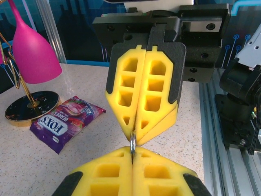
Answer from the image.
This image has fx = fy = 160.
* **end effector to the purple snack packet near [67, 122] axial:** 25.4 centimeters.
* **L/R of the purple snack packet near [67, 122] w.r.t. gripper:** Left.
